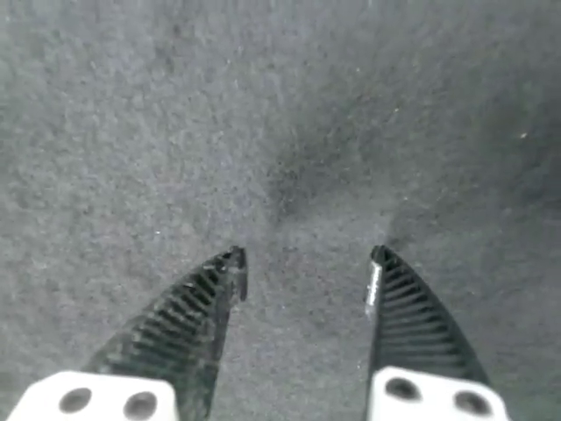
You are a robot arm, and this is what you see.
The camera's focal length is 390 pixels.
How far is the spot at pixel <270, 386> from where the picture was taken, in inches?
6.9 in, roughly.
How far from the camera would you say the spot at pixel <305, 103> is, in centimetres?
The spot at pixel <305, 103> sits about 10.8 cm away.
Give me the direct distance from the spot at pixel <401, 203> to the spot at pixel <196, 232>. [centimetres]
About 6.7 cm.
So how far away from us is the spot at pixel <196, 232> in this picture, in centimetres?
The camera is 13.3 cm from the spot at pixel <196, 232>.
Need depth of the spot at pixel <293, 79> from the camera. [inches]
About 4.1 in.
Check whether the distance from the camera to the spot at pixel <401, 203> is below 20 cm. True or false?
True.
